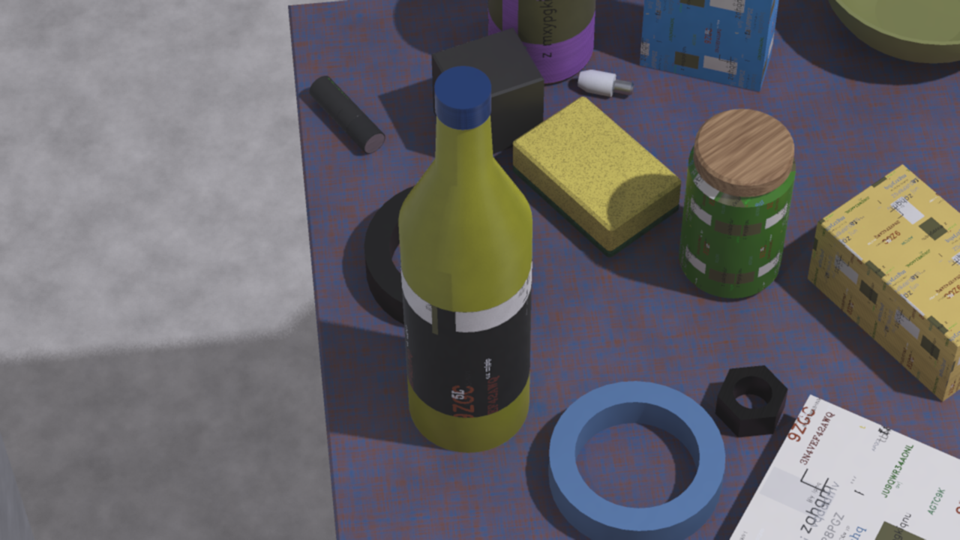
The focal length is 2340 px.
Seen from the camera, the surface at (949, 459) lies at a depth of 1.42 m.
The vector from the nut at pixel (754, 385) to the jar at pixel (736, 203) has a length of 0.12 m.
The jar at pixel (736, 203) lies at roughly 1.44 m from the camera.
